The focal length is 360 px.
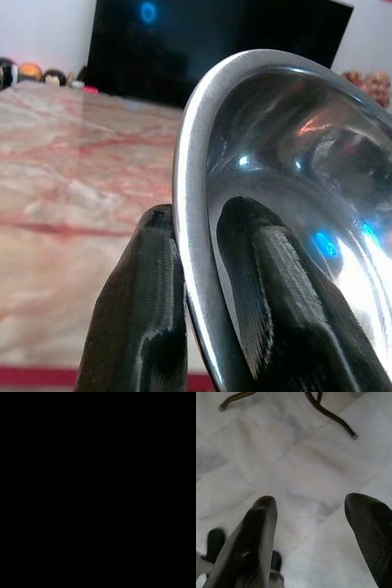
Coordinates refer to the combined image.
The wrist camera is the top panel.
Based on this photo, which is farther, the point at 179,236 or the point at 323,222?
the point at 323,222

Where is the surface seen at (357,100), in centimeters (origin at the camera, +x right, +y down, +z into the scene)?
(7.0, -4.1, 15.8)

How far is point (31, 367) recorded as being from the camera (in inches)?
7.67

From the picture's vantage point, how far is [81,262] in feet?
0.938

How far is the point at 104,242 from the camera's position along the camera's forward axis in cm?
32.0

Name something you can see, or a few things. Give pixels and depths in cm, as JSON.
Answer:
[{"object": "bowl", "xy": [313, 209], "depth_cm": 17.4}]

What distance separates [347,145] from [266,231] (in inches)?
4.59

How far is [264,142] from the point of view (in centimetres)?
15.3

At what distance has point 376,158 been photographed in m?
0.176

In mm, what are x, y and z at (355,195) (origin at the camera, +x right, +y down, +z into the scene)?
(79, 0, 181)

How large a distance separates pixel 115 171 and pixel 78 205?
0.119 m

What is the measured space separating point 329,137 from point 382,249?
62 millimetres

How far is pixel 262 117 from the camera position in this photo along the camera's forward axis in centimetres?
14.3

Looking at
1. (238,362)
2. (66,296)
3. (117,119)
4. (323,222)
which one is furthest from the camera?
(117,119)

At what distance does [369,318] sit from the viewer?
0.166 metres

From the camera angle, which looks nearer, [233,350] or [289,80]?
[233,350]

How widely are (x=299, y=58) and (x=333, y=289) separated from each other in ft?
0.345

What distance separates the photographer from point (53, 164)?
45.2 centimetres
